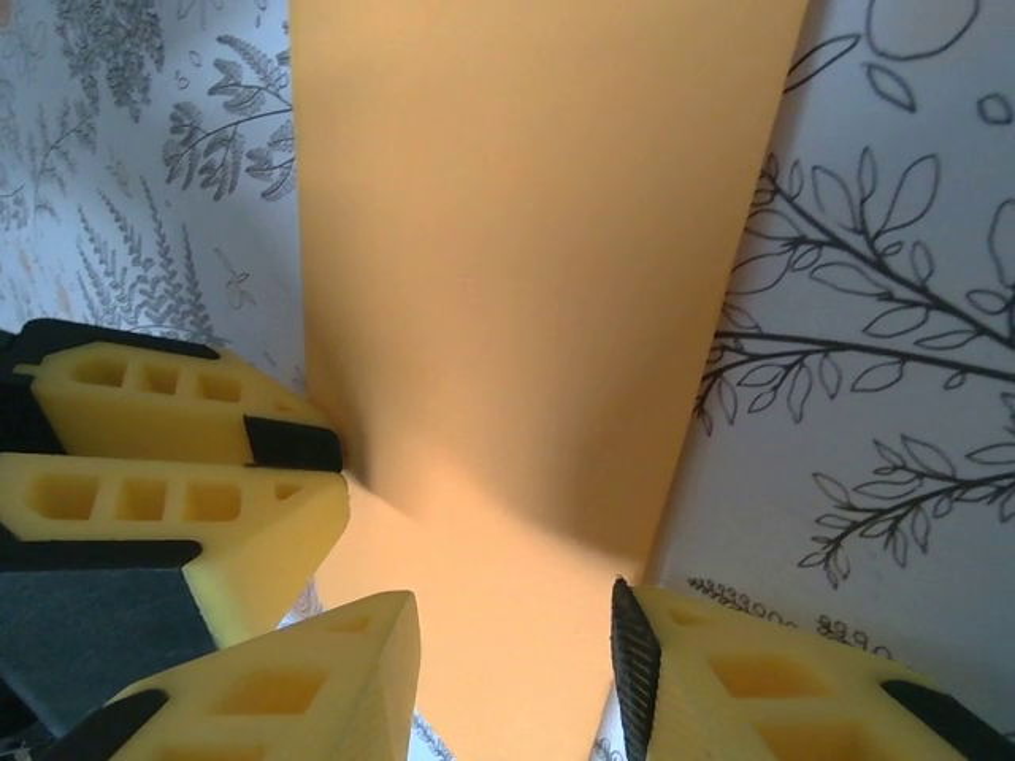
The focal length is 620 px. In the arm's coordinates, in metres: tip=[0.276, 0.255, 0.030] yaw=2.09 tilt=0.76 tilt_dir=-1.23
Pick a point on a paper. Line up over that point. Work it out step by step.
Paper: at (527, 175)
Spot straight below the gripper: (590, 562)
Error right in the picture ≈ -0.012 m
Error up in the picture ≈ 0.063 m
Picture right, in the arm's axes = (cos(yaw), sin(yaw)) = (cos(2.09), sin(2.09)) = (-0.496, 0.868)
Picture up, in the arm's axes = (-sin(yaw), cos(yaw)) = (-0.868, -0.496)
Move = error right × picture right + error up × picture up = -0.012 × (-0.496, 0.868) + 0.063 × (-0.868, -0.496) = (-0.049, -0.042) m
New position = tip + move = (0.276, 0.255) + (-0.049, -0.042) = (0.227, 0.213) m
Length of the move = √((-0.049)² + (-0.042)²) = 0.065 m
Lined up before the move (within 0.02 m)? 0.065 ≥ 0.02, so no
